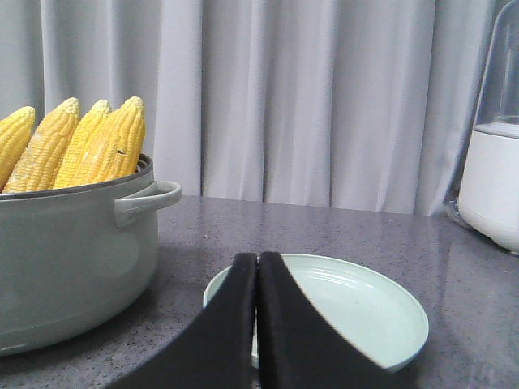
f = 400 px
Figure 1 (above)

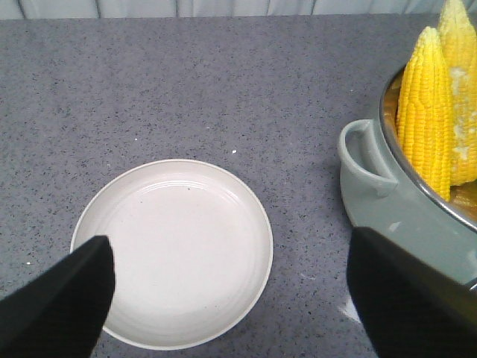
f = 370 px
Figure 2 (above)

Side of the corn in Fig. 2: right.
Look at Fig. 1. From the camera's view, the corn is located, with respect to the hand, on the left.
